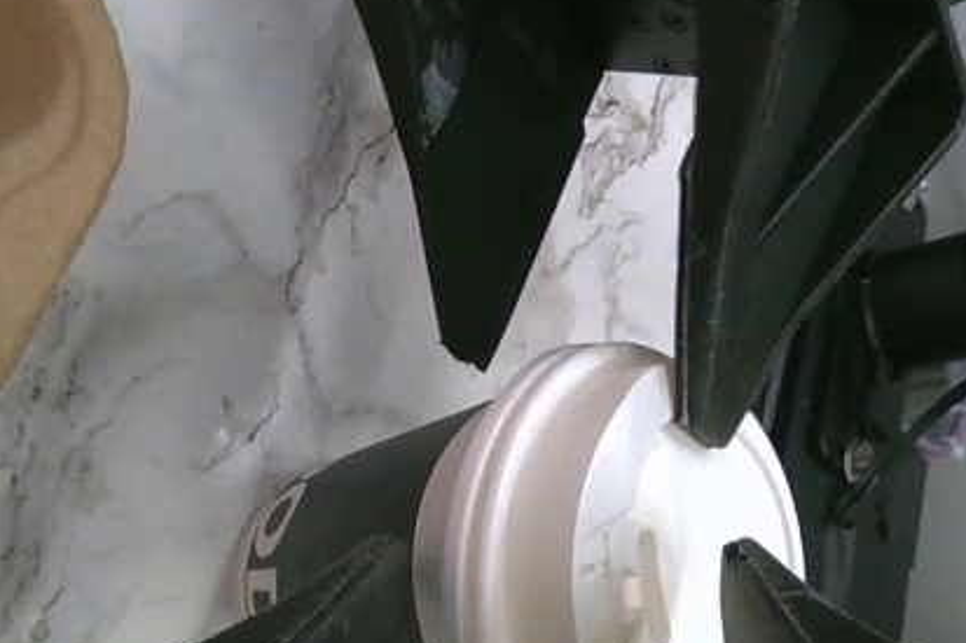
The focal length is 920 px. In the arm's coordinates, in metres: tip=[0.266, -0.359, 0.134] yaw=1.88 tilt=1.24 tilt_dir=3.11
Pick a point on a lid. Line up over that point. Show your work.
Lid: at (581, 520)
Spot straight below the gripper: (561, 559)
Error right in the picture ≈ -0.001 m
Error up in the picture ≈ 0.006 m
Picture right, in the arm's axes = (cos(yaw), sin(yaw)) = (cos(1.88), sin(1.88)) = (-0.304, 0.953)
Picture up, in the arm's axes = (-sin(yaw), cos(yaw)) = (-0.953, -0.304)
Move = error right × picture right + error up × picture up = -0.001 × (-0.304, 0.953) + 0.006 × (-0.953, -0.304) = (-0.005, -0.003) m
Target = tip + move = (0.266, -0.359) + (-0.005, -0.003) = (0.261, -0.362) m
Distance to move = √((-0.005)² + (-0.003)²) = 0.006 m
Already lined up (within 0.02 m)? 0.006 < 0.02, so yes
